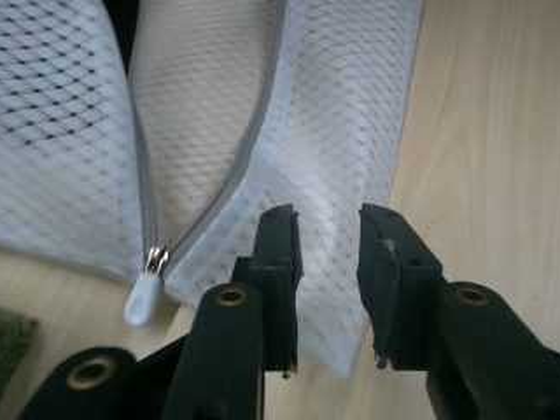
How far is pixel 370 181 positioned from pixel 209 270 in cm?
7.8

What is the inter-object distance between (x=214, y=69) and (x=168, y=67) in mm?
23

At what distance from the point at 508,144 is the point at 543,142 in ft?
0.058

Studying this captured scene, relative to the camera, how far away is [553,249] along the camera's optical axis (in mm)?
155

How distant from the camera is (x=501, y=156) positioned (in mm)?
173

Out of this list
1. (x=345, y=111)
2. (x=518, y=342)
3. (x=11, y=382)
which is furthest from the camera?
(x=345, y=111)

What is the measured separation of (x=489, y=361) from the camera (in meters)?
0.054

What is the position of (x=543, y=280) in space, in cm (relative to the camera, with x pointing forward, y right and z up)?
(15.0, 10.8, -2.9)

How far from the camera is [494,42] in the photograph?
20.1 centimetres

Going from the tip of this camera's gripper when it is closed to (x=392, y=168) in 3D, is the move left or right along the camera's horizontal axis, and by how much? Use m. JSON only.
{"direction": "right", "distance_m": 0.036}

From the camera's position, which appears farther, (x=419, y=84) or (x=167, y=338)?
(x=419, y=84)

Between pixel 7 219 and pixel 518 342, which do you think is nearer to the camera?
pixel 518 342

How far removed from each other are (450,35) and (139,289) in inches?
7.92

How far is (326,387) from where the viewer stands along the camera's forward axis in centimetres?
13.7

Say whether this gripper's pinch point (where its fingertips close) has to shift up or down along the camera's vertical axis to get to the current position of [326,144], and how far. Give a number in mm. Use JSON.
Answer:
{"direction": "up", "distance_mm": 37}

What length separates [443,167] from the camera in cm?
17.2

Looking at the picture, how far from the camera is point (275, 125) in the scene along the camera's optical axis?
175 mm

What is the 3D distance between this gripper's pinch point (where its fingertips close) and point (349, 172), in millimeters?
61

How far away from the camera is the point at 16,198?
156 mm

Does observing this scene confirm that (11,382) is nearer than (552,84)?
Yes

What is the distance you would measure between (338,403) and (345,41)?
16.1 centimetres

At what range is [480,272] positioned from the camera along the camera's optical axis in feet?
0.499

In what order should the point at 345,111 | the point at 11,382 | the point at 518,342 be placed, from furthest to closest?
1. the point at 345,111
2. the point at 11,382
3. the point at 518,342

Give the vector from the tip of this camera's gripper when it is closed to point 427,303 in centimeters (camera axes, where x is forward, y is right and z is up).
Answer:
(-3.8, 1.5, -1.1)

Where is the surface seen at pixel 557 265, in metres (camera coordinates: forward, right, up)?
(0.153, 0.116, -0.023)

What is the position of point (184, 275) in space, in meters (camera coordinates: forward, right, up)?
(0.145, -0.036, -0.025)
